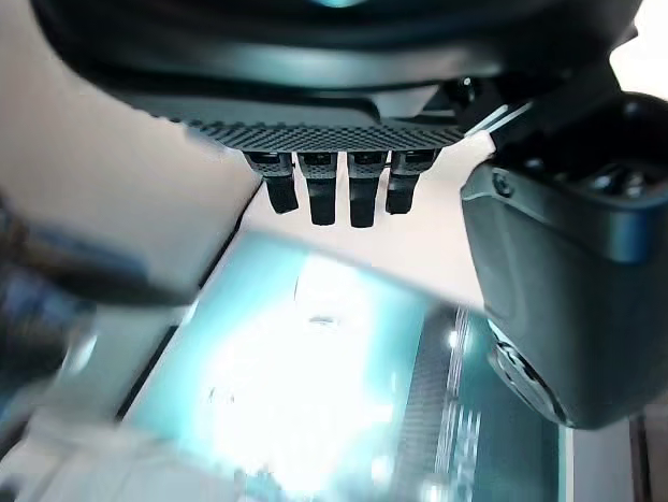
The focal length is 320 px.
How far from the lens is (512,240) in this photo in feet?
0.274

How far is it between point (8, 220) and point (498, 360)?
41.3 cm

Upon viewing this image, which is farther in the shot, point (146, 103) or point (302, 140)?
point (302, 140)

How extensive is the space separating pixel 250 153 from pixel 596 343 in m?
0.128

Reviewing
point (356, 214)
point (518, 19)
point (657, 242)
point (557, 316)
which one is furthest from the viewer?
point (356, 214)

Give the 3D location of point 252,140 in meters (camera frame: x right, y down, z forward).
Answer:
(-0.019, -0.026, 0.079)

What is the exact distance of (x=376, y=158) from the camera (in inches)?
4.72

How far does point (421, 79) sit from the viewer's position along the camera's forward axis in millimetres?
59

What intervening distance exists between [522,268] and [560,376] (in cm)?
6.6

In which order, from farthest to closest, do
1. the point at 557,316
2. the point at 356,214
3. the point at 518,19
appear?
1. the point at 356,214
2. the point at 557,316
3. the point at 518,19

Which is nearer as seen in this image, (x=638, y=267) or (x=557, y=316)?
(x=638, y=267)

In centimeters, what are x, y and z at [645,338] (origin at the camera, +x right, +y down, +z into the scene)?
(10.0, 2.8, 9.7)

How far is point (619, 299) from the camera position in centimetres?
8.6

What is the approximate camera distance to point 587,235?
0.078 m

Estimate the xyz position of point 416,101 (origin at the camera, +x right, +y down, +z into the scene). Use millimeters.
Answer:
(16, -28, 61)

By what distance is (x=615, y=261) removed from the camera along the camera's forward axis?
0.256 ft

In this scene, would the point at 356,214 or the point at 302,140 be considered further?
the point at 356,214

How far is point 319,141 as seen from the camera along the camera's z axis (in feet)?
0.264

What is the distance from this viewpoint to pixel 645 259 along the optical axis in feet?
0.245

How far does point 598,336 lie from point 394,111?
0.097 metres

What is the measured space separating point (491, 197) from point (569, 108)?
0.117 feet

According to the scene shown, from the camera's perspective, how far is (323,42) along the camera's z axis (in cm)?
5.0

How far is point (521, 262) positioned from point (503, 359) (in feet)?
0.270
